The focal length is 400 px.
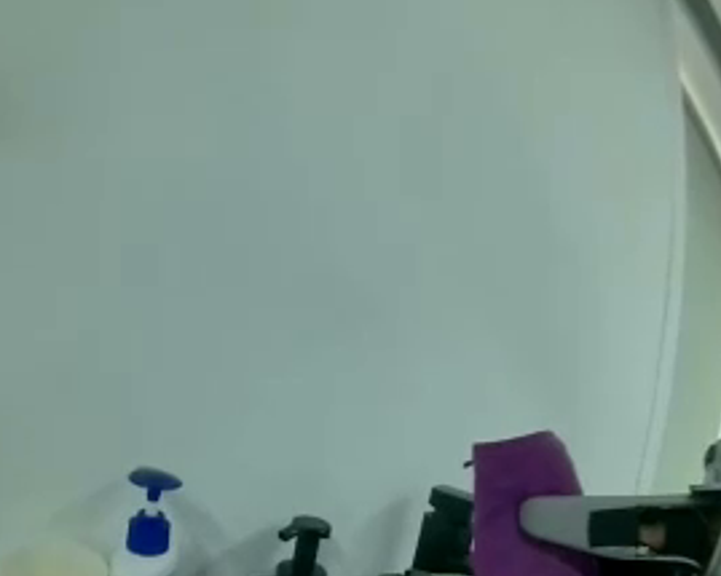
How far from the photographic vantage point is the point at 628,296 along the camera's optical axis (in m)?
0.682

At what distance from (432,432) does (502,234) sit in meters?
0.266

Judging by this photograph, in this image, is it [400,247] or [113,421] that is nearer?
[113,421]

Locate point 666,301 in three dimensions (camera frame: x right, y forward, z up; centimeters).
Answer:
(68.9, 78.7, -0.4)

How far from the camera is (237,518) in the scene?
31.3 centimetres

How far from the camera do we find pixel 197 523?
29.6cm

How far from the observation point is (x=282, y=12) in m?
0.384

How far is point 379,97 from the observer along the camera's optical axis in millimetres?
430

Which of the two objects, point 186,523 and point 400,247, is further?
point 400,247

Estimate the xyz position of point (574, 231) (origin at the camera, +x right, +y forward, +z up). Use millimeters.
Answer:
(332, 595, 98)

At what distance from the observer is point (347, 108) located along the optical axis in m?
0.410

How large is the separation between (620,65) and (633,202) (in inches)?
12.67

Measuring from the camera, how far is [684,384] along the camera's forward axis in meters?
1.290

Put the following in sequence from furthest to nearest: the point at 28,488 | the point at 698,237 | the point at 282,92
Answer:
1. the point at 698,237
2. the point at 282,92
3. the point at 28,488

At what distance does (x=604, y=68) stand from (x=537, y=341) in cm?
61.0

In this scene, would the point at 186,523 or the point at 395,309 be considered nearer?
the point at 186,523

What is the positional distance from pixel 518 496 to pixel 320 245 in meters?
0.271

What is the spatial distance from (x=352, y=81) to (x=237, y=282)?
243 mm

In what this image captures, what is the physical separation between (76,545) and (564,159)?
30.24 inches

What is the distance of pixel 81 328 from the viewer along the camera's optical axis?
0.276 m

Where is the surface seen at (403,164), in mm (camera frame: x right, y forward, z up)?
(45, 438, 134)

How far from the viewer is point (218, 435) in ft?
1.038

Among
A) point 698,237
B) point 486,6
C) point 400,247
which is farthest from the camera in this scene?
point 698,237
